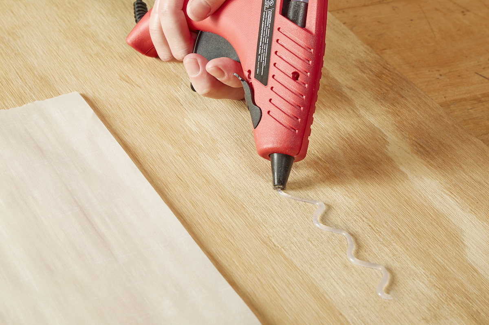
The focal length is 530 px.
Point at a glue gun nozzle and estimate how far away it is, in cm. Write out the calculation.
Position in the image: (280, 169)
Endpoints: (279, 188), (282, 153)
Size in the image = sqrt((282 - 279)^2 + (188 - 153)^2) = 35 px
Actual size: about 2.4 cm
Distance = focal length * actual size / size in the image = 530 * 2.4 / 35 = 36.3 cm
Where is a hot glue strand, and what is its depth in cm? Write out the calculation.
Position in the image: (348, 239)
Endpoints: (279, 189), (391, 298)
Size in the image = sqrt((391 - 279)^2 + (298 - 189)^2) = 156 px
Actual size: about 10.4 cm
Distance = focal length * actual size / size in the image = 530 * 10.4 / 156 = 35.3 cm
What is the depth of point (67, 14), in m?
0.506
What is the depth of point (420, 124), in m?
0.428
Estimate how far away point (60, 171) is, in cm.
38.2
